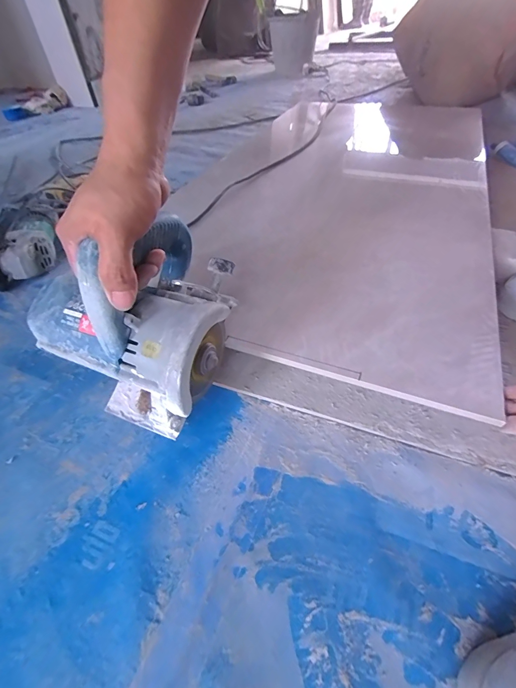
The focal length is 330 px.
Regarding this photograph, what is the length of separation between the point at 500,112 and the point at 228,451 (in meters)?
1.624

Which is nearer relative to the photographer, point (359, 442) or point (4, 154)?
point (359, 442)

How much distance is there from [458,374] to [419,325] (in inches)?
3.12

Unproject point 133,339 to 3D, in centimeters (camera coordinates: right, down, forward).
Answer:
(-11.5, -0.4, 30.5)

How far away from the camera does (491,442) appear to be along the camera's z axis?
348mm

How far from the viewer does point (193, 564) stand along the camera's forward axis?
0.966 ft

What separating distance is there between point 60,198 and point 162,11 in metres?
0.694

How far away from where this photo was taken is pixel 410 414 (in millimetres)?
377

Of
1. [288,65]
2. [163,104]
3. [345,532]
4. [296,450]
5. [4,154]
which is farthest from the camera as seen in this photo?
[288,65]

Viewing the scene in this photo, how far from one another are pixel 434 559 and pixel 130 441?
324 mm

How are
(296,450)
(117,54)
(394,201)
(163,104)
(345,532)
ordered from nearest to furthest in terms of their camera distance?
(117,54)
(163,104)
(345,532)
(296,450)
(394,201)

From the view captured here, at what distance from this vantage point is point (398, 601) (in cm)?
26.9

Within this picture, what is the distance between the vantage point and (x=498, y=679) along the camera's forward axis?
0.210m

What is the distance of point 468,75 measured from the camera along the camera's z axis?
1164mm

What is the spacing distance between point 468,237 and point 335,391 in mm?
355

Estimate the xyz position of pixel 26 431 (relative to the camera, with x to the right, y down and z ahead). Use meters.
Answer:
(-0.275, 0.104, 0.393)

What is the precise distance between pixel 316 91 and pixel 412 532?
1850 mm

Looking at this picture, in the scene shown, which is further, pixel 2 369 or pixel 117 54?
pixel 2 369

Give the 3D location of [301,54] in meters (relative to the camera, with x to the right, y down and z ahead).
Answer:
(0.236, -1.586, 1.810)

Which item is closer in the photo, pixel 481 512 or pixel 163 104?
pixel 163 104

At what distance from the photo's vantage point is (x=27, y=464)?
1.203ft

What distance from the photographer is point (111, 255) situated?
0.244 meters

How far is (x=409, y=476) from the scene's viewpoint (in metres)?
0.337
